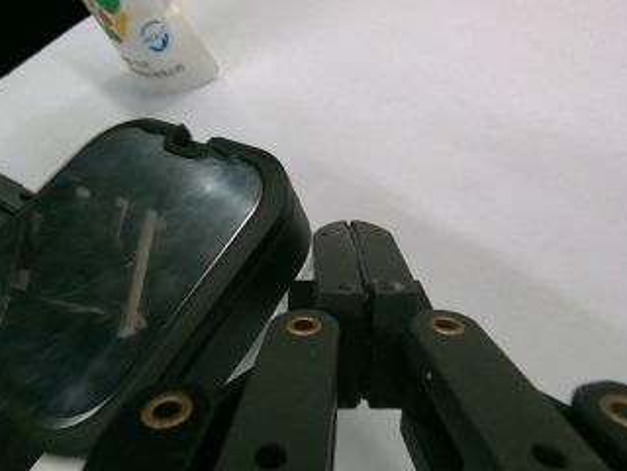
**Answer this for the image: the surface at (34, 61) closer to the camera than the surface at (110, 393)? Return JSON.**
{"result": false}

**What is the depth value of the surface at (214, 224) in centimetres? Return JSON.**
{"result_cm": 10.0}

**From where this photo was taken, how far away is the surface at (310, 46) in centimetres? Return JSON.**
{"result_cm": 27.6}

